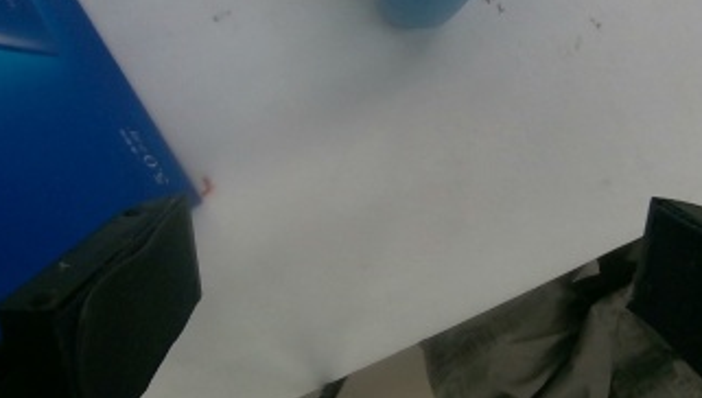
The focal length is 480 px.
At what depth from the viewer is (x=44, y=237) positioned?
0.545 feet

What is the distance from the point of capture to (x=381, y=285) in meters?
0.288

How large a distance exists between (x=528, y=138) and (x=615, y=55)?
6.3cm

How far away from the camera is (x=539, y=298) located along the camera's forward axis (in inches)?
15.56

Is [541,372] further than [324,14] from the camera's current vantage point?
Yes

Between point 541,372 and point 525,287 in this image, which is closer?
point 525,287

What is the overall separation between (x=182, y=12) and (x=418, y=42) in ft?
0.420

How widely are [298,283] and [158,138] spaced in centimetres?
11.6

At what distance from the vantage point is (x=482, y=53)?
25.0 centimetres

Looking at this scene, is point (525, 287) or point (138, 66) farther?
point (525, 287)

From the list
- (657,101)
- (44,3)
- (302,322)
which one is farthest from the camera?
(302,322)

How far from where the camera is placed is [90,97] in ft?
0.734

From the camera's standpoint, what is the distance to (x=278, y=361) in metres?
0.305

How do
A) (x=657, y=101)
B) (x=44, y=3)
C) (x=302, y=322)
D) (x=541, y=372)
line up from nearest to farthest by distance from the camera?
(x=44, y=3), (x=657, y=101), (x=302, y=322), (x=541, y=372)

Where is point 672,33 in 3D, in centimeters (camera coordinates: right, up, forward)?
(17.1, 8.8, 24.1)

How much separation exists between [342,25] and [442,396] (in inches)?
12.85

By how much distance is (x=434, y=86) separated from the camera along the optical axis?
256 mm

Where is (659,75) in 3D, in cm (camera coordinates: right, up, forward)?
(16.7, 6.7, 24.7)

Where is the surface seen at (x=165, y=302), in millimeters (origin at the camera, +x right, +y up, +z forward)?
(-33, -19, 87)

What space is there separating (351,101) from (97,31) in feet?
0.467

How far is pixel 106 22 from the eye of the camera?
0.257 m

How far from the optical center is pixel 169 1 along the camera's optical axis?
252 mm

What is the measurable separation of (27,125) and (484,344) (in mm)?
353
